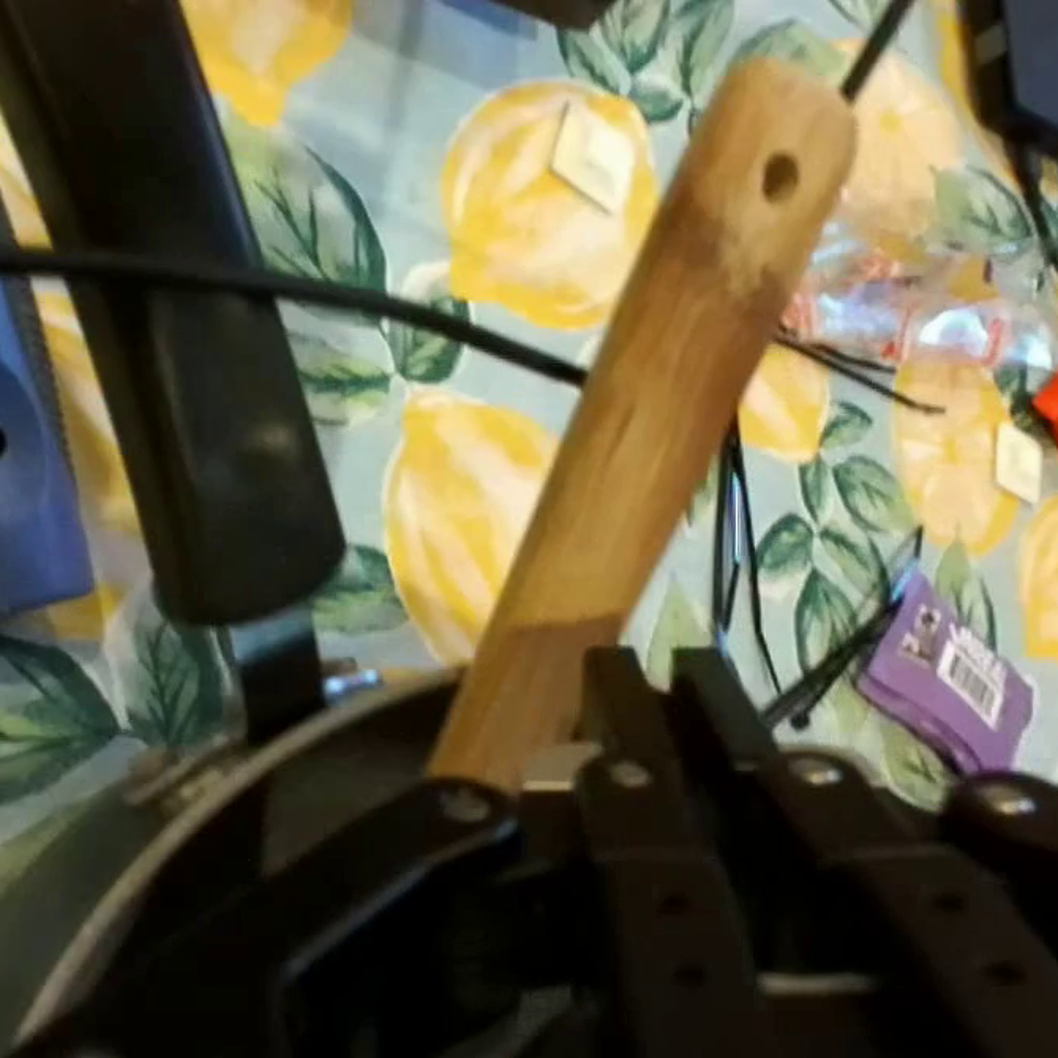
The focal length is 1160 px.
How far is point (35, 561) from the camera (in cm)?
20.7
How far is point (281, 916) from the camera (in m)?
0.102
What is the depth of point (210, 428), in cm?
15.4
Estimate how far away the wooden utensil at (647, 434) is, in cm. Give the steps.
Actual size: about 2.2 cm
Opposite edges: (578, 403), (710, 463)
Apparent size = sqrt((710 - 578)^2 + (463 - 403)^2) = 145 px
Depth = focal length * actual size / apparent size = 1160 * 2.2 / 145 = 17.6 cm
